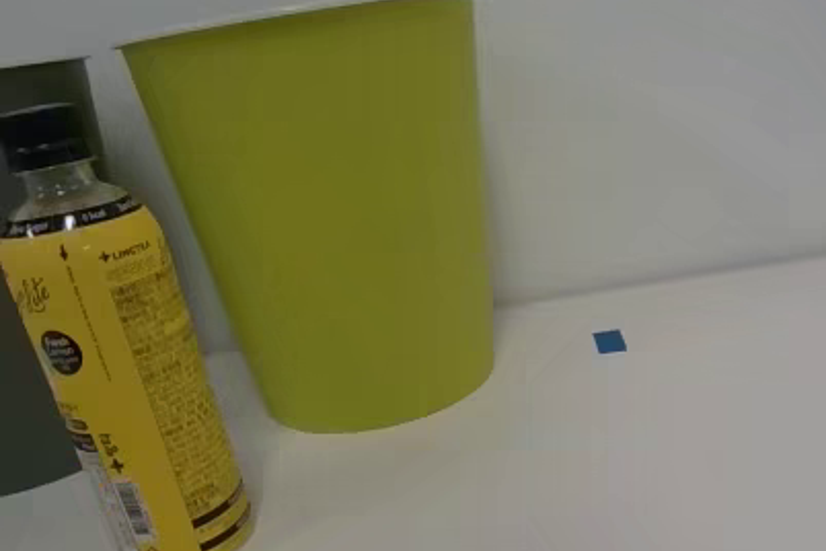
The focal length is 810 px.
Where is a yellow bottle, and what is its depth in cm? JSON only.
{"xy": [136, 385], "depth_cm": 33.2}
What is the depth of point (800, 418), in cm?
41.9
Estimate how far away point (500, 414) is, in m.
0.474
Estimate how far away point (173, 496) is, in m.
0.354
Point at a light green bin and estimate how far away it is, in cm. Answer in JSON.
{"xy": [340, 221], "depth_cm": 41.8}
